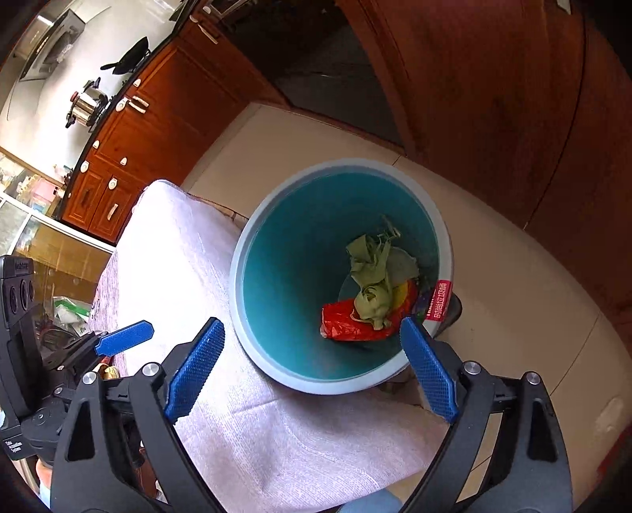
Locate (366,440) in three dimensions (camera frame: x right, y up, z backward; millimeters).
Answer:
(58, -200, -201)

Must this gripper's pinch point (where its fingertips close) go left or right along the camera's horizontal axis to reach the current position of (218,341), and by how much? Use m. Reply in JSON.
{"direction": "left", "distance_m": 0.045}

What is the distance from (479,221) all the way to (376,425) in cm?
53.6

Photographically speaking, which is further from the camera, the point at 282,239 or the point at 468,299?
the point at 468,299

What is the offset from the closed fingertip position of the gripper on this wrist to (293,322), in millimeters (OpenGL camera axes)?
(-26, -55, -190)

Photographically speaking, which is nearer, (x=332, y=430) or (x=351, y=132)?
(x=332, y=430)

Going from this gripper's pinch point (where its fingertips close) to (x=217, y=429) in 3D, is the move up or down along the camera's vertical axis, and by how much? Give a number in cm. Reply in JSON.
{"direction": "down", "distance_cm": 10.8}

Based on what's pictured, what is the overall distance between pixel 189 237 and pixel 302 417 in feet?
0.97

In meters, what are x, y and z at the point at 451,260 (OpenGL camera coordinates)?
(0.102, -0.004, -0.157)

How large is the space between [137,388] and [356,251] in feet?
1.12

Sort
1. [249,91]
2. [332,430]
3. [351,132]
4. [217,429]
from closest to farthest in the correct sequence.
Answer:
[217,429]
[332,430]
[351,132]
[249,91]

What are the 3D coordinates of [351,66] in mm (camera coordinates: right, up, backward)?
(83, 398, -397)

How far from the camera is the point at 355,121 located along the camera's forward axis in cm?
65.7

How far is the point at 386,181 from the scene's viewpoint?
22.0 centimetres

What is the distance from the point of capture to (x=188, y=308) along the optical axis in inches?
9.12

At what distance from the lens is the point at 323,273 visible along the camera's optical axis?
1.329 feet

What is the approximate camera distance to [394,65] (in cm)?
30.9

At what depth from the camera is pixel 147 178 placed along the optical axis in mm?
1130

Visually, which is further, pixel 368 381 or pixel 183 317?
pixel 183 317

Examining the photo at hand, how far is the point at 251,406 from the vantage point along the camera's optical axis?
7.35 inches

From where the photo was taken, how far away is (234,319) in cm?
24.5

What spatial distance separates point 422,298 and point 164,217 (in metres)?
0.42

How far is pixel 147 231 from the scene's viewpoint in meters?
0.34

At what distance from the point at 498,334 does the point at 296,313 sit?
47.3 cm

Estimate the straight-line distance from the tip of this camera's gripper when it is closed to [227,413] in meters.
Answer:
0.12

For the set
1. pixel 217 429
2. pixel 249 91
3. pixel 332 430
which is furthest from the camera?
pixel 249 91

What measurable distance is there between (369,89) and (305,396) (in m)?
0.58
